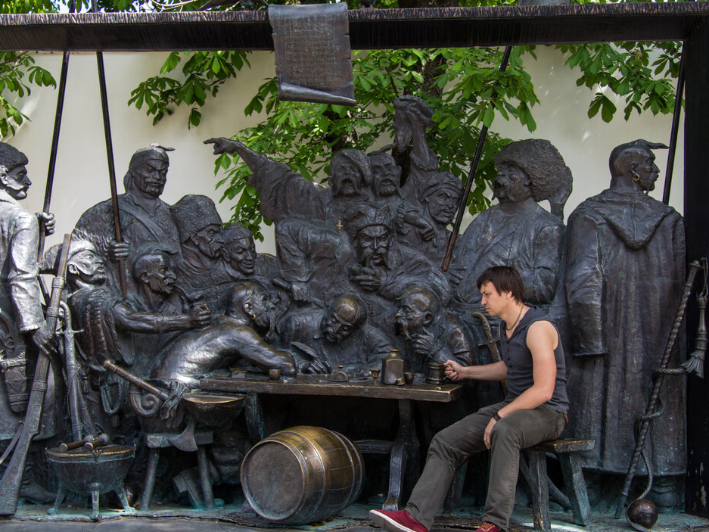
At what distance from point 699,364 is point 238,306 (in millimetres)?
3111

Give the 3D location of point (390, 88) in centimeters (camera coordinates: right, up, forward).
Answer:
(34, 172, 968)

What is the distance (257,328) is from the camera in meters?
7.15

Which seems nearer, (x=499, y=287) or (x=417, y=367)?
(x=499, y=287)

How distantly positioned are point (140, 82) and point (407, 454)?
17.7 feet

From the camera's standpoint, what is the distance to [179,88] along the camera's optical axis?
32.9ft

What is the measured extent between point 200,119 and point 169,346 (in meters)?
3.84

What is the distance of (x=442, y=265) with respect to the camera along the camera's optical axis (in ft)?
24.1

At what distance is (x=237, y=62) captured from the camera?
32.5 feet

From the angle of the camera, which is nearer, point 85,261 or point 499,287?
point 499,287

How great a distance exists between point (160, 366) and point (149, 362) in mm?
329

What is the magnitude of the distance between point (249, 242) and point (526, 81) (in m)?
2.93

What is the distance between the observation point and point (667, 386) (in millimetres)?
6646

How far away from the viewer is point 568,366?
6834 millimetres

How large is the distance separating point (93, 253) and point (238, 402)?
1664 mm

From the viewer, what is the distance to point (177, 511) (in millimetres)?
6456

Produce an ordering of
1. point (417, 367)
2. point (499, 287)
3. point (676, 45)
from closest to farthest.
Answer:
1. point (499, 287)
2. point (417, 367)
3. point (676, 45)

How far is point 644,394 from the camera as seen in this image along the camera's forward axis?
22.0ft

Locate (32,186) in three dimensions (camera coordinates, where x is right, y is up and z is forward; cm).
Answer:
(-326, 81, 1001)

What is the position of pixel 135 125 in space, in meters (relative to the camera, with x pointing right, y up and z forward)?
(-2.29, 1.47, 10.31)

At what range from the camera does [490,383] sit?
6840 millimetres

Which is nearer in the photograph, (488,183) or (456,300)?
(456,300)

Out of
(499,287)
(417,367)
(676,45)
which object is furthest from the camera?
(676,45)
